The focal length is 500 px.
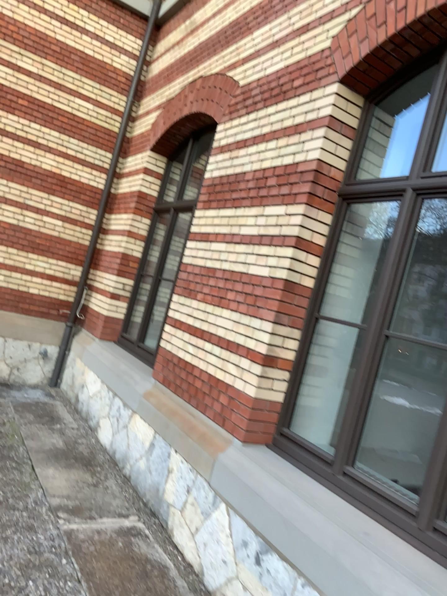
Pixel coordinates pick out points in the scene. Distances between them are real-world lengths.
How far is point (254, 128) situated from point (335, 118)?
2.85 ft

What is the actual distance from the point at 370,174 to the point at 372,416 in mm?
2595

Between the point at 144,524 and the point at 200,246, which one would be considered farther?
the point at 200,246

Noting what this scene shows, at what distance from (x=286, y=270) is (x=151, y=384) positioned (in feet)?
6.29

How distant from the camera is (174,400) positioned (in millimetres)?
3924

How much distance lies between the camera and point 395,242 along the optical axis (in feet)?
8.97

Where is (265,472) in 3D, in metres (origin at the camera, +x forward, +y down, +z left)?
(2.80, 1.02, -0.24)

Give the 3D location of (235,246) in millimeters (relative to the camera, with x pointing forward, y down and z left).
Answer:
(3695, -334, -92)

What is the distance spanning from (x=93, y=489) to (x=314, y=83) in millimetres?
3363

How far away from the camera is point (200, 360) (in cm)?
374

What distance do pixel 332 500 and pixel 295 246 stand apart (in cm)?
150

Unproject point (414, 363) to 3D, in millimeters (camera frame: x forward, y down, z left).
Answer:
(4762, 688, -1840)

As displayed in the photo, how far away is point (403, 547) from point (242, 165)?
279 cm

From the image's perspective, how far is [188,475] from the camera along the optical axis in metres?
3.37

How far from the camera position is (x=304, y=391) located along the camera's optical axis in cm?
335

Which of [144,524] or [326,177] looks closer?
[326,177]

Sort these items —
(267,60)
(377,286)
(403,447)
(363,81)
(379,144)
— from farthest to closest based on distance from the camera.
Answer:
(403,447)
(267,60)
(379,144)
(363,81)
(377,286)

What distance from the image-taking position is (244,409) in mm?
3180

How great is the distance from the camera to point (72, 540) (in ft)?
9.98

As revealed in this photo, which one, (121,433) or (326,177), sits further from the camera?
(121,433)

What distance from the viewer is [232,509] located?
2871mm

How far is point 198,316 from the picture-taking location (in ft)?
12.8

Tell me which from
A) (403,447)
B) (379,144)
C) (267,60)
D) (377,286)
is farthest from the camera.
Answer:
(403,447)
